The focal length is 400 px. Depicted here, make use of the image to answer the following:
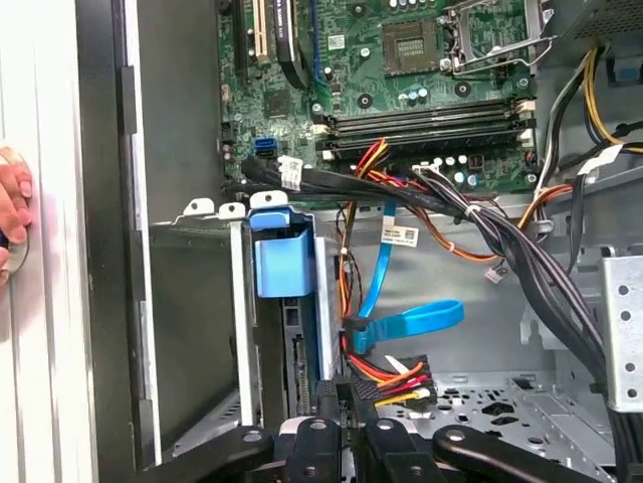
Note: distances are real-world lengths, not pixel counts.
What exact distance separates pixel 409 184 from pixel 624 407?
0.515 feet

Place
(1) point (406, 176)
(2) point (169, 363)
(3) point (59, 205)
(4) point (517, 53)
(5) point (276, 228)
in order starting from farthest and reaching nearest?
(3) point (59, 205), (4) point (517, 53), (1) point (406, 176), (2) point (169, 363), (5) point (276, 228)

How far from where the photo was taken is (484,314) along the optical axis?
1.030 feet

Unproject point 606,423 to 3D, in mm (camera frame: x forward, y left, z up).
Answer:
(227, -166, -102)

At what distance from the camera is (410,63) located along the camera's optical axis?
1.011ft

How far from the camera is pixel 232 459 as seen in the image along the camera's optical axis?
97 millimetres

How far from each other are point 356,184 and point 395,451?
0.17 meters

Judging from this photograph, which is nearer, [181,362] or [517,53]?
[181,362]

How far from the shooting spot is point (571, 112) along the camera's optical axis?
29.3 centimetres

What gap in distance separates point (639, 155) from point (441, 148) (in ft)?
0.41

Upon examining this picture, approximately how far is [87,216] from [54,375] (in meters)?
0.28

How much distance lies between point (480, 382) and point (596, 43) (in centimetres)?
25.7

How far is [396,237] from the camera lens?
27.1 centimetres

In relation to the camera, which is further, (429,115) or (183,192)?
(429,115)

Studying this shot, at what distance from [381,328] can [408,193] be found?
87mm

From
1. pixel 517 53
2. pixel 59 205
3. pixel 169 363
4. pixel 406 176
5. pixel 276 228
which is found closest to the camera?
pixel 276 228

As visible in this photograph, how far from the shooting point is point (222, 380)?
0.30m

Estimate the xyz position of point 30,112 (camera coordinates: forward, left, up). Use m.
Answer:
(0.386, 0.282, 0.131)

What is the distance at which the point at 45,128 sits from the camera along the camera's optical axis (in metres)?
0.38

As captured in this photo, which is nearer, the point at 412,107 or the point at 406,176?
the point at 406,176

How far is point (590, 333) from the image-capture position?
7.38 inches

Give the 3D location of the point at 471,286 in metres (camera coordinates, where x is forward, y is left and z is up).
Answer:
(0.316, -0.121, -0.032)

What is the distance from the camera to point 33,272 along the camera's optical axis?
383mm
